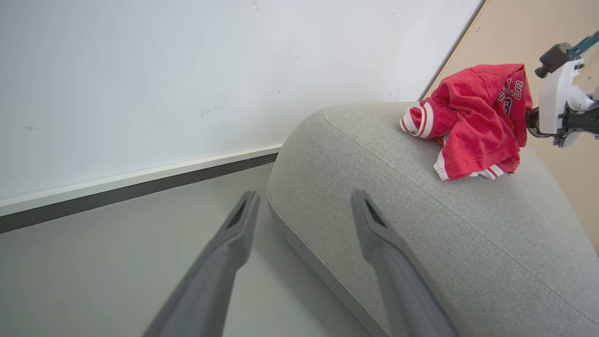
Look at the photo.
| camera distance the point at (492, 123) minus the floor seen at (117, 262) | -10.0 cm |
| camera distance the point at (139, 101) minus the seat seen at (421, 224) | 9.3 cm |
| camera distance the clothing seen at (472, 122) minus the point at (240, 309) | -10.4 cm |
